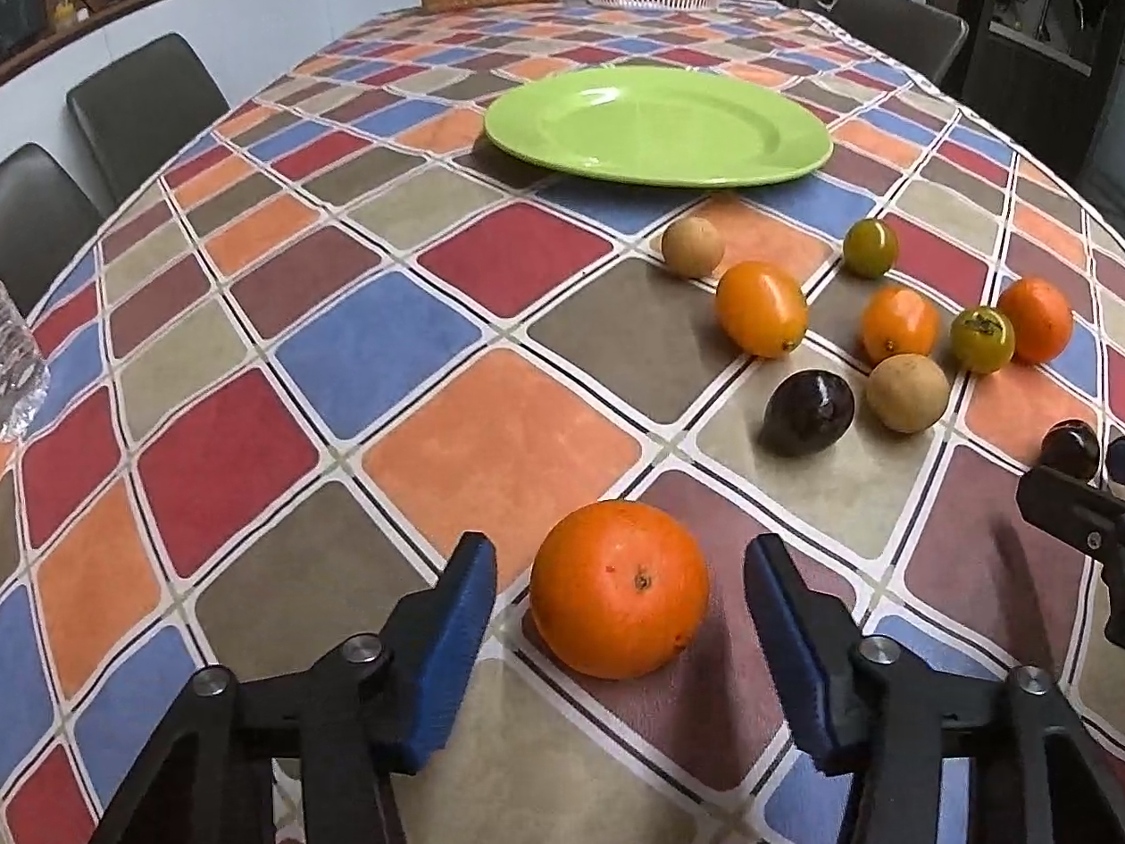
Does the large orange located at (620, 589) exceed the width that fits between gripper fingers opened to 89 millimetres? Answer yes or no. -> No.
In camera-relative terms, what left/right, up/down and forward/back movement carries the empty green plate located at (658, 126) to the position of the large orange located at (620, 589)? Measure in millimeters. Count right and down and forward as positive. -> (-25, 221, -224)
